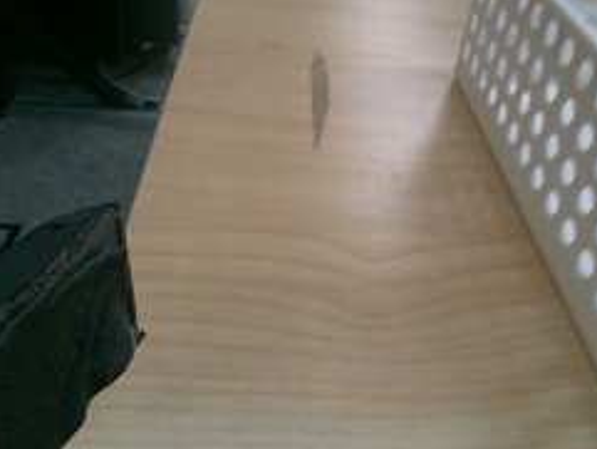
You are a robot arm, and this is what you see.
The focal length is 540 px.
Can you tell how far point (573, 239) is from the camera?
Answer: I'd estimate 184 mm.
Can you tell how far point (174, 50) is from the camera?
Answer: I'd estimate 1499 mm.
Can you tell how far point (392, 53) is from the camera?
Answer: I'd estimate 318 mm.
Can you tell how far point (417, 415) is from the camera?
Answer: I'd estimate 157 mm.
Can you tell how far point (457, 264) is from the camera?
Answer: I'd estimate 201 mm.
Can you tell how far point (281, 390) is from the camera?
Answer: I'd estimate 161 mm.
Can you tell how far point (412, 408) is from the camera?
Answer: I'd say 159 mm.
